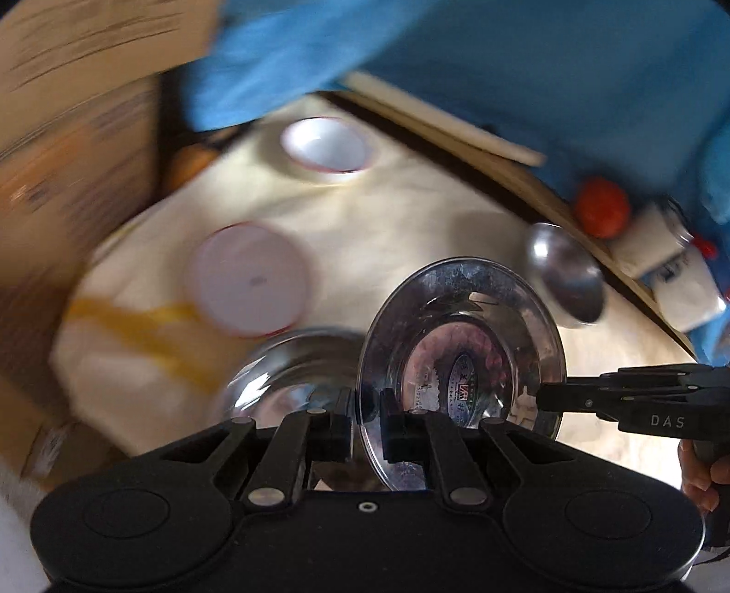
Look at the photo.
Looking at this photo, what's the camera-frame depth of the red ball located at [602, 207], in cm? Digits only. 30.7
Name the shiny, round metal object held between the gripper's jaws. A steel dish
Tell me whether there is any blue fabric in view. Yes, there is.
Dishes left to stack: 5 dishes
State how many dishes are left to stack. 5 dishes
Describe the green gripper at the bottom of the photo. The gripper is black, not green.
